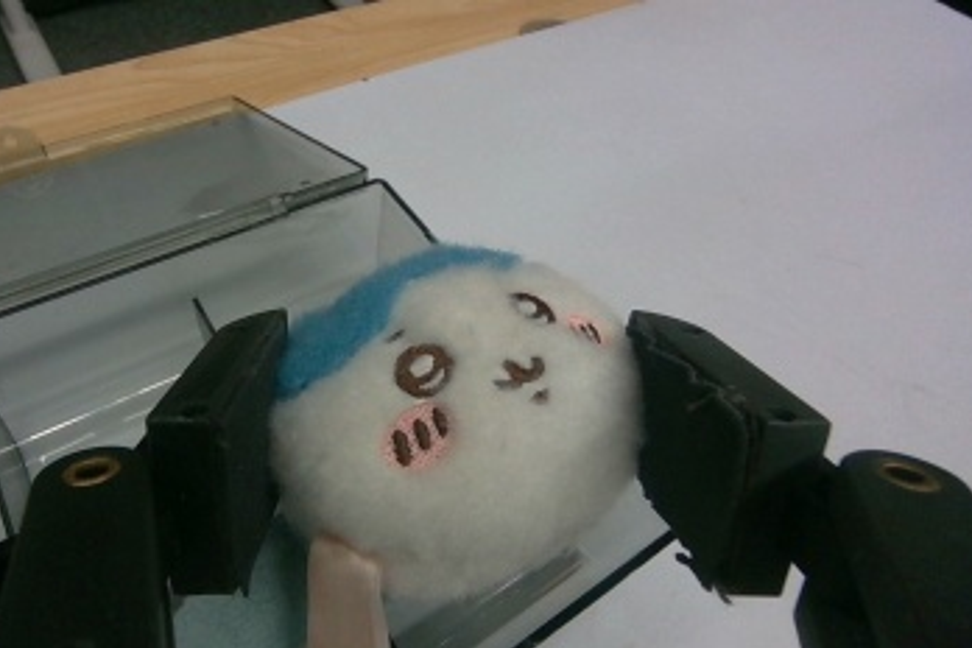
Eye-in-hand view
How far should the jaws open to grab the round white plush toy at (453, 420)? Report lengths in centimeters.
4.9 cm
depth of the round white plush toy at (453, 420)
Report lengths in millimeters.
72 mm
